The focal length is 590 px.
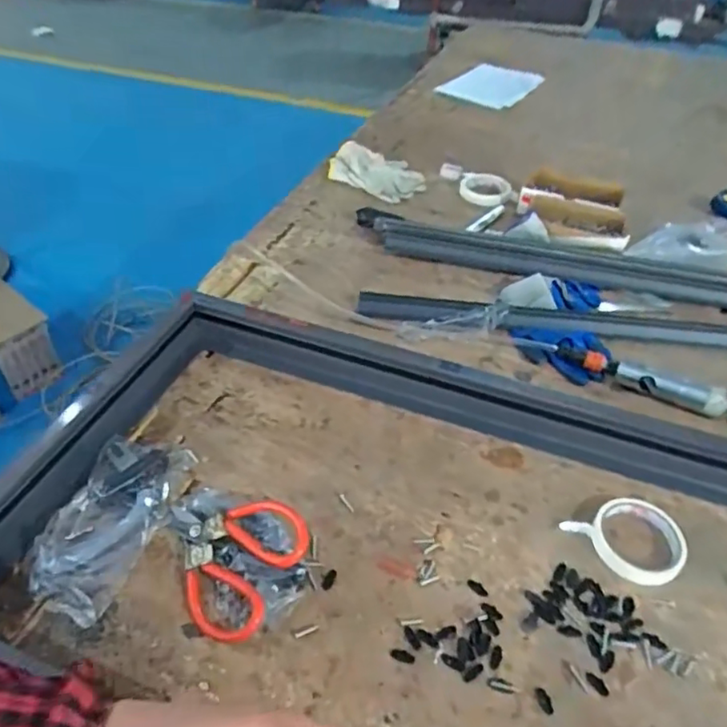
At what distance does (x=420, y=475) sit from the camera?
0.700 meters

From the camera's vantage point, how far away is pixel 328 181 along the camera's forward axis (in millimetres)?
1240

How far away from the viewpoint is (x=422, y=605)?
23.25 inches

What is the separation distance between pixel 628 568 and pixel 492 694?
0.200 metres

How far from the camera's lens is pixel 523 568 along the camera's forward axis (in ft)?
2.042

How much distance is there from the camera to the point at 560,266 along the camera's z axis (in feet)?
3.290

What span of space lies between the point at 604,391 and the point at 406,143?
31.35 inches

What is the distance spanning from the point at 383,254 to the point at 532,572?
0.605m

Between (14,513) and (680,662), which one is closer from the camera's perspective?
(680,662)

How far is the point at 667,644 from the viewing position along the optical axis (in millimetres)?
573

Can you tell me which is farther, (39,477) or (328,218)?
(328,218)

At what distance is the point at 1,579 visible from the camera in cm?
59.8

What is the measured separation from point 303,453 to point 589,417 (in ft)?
1.141

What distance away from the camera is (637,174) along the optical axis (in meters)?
1.184

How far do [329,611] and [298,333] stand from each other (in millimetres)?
357

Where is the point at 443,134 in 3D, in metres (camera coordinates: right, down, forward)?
(0.190, -0.547, 1.386)

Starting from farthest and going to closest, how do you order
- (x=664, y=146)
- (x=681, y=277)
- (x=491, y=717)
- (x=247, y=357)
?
(x=664, y=146) > (x=681, y=277) > (x=247, y=357) > (x=491, y=717)

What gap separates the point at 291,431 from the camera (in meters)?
0.746

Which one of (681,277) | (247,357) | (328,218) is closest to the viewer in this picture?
(247,357)

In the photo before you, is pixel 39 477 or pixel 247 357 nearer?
pixel 39 477

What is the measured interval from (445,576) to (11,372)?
4.845ft

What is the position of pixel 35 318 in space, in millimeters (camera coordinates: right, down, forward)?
(-980, -136, 1734)

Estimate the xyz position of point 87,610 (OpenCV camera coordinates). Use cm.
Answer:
(-26.9, 24.0, 57.5)
